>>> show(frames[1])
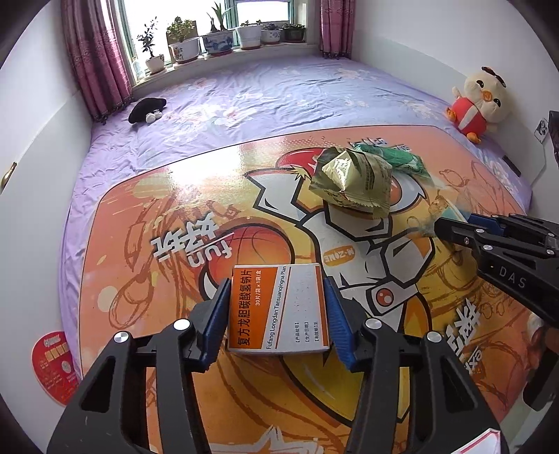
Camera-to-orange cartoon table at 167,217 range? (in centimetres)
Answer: 16.5 cm
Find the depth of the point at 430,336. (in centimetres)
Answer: 6.1 cm
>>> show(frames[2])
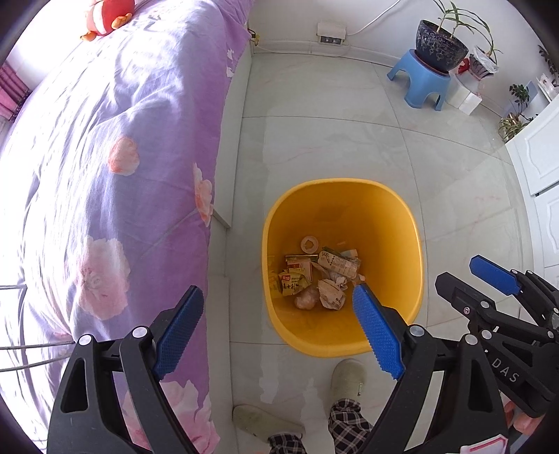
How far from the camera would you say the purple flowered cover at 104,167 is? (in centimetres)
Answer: 15.5 cm
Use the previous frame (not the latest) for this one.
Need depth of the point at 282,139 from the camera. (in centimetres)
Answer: 23.4 cm
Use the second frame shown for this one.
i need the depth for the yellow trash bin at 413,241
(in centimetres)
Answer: 25.7 cm
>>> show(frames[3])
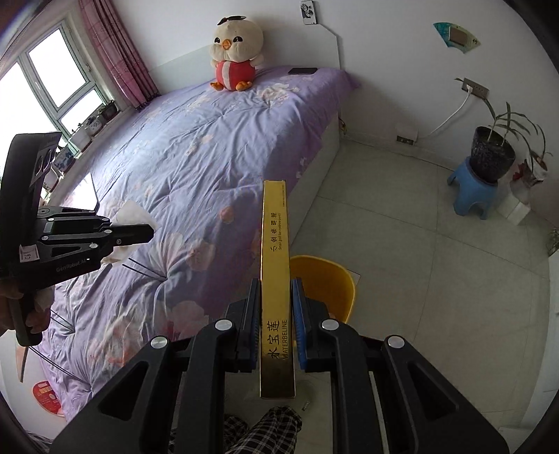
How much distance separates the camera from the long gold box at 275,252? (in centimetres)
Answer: 12.8 cm
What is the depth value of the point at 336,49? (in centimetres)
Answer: 79.8 cm
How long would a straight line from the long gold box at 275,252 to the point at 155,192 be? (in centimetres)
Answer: 74.9 cm
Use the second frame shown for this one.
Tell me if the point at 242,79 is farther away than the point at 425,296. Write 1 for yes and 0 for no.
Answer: 1
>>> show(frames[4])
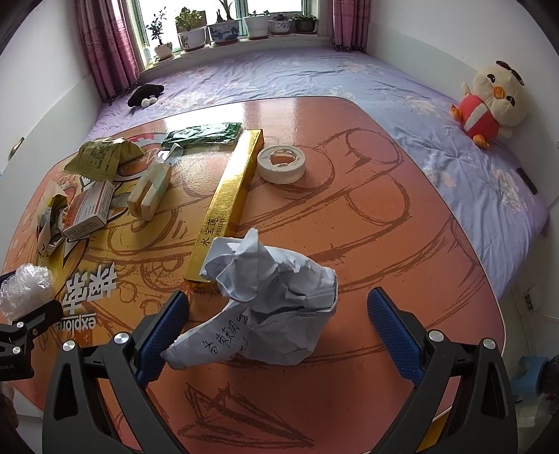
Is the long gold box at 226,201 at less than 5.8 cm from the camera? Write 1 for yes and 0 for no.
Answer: 0
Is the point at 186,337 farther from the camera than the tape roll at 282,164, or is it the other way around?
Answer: the tape roll at 282,164
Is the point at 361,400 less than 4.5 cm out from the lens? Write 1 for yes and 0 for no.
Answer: 0
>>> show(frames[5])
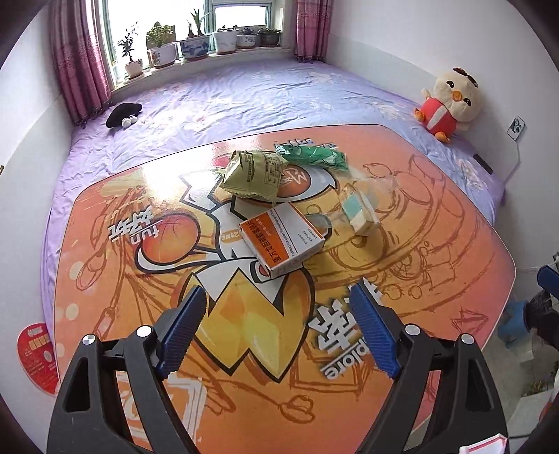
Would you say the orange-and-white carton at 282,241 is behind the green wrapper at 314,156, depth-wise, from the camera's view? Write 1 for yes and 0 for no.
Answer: 0
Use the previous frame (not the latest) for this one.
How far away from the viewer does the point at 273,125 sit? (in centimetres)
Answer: 23.1 cm
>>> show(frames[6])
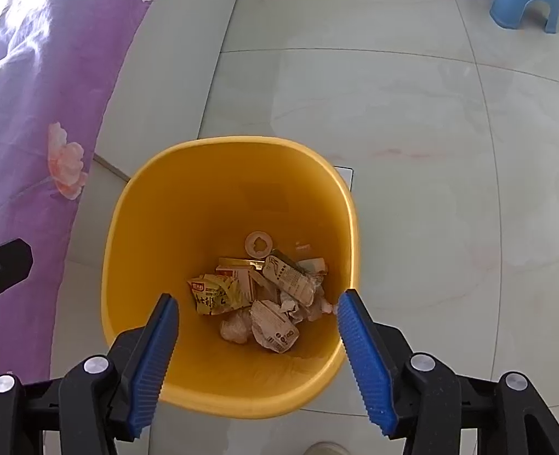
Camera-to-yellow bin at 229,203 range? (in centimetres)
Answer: 39.5 cm
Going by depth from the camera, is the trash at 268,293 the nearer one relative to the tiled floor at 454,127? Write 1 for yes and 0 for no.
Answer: 1
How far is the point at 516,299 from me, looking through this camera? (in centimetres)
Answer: 52.8 cm
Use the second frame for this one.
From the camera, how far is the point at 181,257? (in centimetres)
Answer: 20.4 cm
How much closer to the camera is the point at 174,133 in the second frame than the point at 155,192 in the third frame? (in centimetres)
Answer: 50.0 cm
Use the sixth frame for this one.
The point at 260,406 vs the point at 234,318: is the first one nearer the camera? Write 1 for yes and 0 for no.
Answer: 1
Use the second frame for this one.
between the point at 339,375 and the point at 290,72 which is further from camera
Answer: the point at 290,72
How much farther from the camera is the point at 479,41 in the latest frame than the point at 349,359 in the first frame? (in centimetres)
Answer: 60.8 cm
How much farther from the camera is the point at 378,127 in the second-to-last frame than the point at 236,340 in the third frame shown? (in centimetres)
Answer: 28.5 cm
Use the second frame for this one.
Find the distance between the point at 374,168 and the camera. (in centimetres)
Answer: 68.4 cm
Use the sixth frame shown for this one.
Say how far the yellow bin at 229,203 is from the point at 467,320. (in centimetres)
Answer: 47.8 cm
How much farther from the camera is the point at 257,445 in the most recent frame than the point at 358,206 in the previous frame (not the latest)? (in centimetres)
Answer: 36.4 cm
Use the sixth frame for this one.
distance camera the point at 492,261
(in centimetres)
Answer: 55.5 cm
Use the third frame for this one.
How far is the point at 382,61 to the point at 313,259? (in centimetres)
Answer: 104.1 cm
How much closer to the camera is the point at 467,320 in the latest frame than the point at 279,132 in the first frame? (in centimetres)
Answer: 17.2 cm
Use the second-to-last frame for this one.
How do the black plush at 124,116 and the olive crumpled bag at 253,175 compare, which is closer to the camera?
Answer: the olive crumpled bag
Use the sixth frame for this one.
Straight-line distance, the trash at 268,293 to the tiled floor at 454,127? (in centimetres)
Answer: 53.0 cm
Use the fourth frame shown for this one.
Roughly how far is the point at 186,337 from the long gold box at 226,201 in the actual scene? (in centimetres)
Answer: 9.1 cm
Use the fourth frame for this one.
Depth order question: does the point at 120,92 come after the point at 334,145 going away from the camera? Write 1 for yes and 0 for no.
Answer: 1
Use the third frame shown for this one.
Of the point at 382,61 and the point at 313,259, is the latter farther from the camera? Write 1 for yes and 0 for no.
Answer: 0
